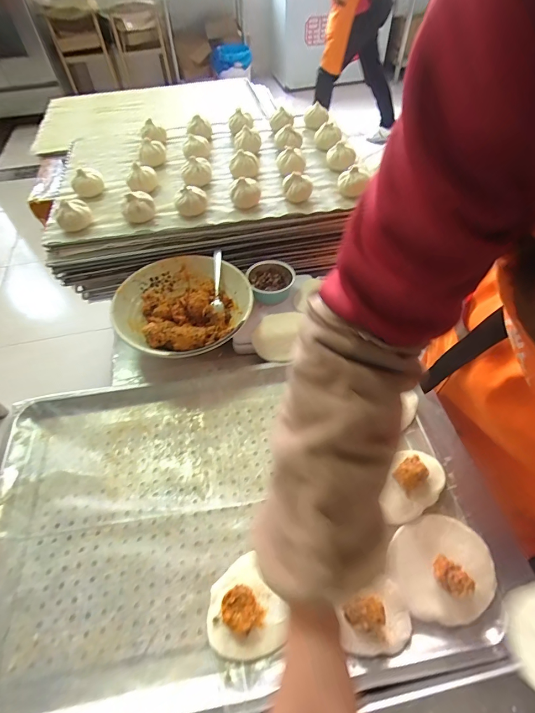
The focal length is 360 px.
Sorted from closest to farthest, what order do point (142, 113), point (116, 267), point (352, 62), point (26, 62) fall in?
point (116, 267), point (142, 113), point (26, 62), point (352, 62)

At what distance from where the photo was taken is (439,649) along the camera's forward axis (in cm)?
35.7

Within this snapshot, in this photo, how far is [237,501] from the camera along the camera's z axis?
0.46 m

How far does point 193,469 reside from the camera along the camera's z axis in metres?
0.49

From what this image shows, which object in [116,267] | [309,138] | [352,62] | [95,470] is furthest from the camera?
[352,62]

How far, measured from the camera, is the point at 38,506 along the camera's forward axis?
45.3 cm

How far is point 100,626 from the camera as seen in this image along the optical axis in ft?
1.26

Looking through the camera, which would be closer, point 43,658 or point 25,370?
point 43,658

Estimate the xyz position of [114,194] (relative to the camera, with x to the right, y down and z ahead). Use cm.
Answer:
(-28.0, -29.6, 65.4)

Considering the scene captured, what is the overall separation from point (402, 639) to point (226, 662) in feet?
0.59

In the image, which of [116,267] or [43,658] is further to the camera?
[116,267]

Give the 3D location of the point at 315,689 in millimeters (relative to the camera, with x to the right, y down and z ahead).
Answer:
(29, 203, 219)

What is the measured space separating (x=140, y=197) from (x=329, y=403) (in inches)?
19.91

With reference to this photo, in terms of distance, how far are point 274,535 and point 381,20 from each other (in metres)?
2.70

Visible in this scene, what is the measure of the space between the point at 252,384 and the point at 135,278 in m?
0.27

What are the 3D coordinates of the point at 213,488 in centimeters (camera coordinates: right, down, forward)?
(-7.2, 17.4, 47.2)

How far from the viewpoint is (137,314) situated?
23.49 inches

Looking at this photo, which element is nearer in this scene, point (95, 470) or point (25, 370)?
point (95, 470)

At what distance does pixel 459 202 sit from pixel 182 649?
0.47 meters

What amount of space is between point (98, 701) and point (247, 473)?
26.1 cm

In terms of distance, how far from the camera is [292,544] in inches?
9.46

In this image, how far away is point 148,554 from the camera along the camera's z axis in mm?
425

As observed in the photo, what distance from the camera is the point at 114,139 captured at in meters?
0.78
